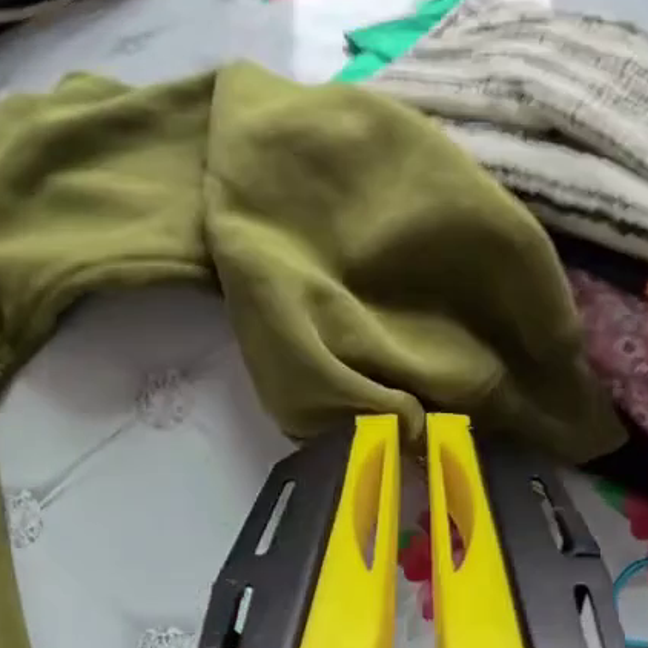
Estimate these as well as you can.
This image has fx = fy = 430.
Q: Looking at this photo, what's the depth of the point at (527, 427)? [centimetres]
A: 18.2 cm
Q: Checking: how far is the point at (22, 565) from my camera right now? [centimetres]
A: 19.9 cm
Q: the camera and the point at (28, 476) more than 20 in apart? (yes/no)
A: no
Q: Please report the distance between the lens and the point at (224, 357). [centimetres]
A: 24.3 cm
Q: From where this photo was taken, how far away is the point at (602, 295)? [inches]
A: 6.7 in
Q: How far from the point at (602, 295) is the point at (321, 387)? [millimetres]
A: 133 mm
